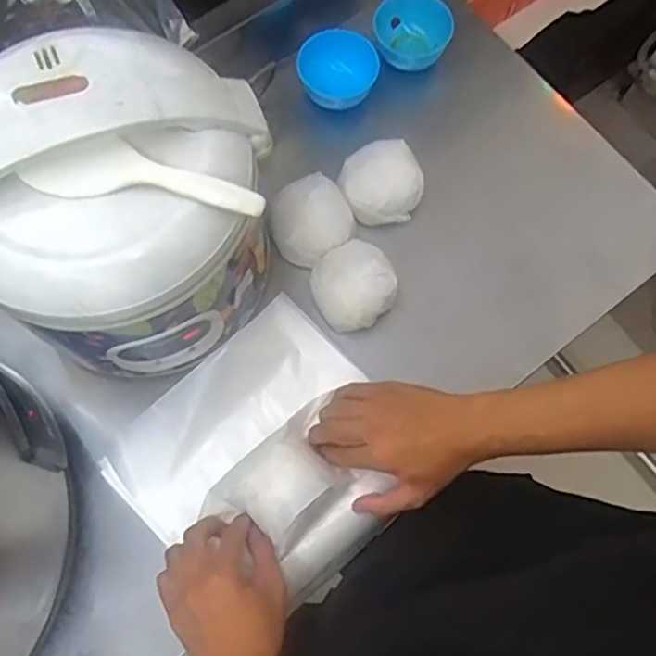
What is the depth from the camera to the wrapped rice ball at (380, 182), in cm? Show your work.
Edge pixels: (378, 140), (378, 225)
Physical span parallel to the image plane ~ 9.2 cm
Apparent span = 225 - 140 = 85 px
Focal length ~ 660 px
Distance = focal length * physical span / apparent span = 660 * 9.2 / 85 = 71.4 cm
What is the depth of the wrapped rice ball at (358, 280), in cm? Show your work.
Edge pixels: (333, 248), (372, 326)
Physical span parallel to the image plane ~ 9.0 cm
Apparent span = sqrt((372 - 333)**2 + (326 - 248)**2) = 87 px
Distance = focal length * physical span / apparent span = 660 * 9.0 / 87 = 68.3 cm
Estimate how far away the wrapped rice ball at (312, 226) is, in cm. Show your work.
Edge pixels: (276, 245), (343, 195)
Physical span parallel to the image plane ~ 9.0 cm
Apparent span = sqrt((343 - 276)**2 + (245 - 195)**2) = 84 px
Distance = focal length * physical span / apparent span = 660 * 9.0 / 84 = 70.7 cm
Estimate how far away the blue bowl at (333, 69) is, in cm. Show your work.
Edge pixels: (295, 67), (380, 67)
Physical span parallel to the image plane ~ 9.7 cm
Apparent span = 380 - 295 = 85 px
Distance = focal length * physical span / apparent span = 660 * 9.7 / 85 = 75.3 cm
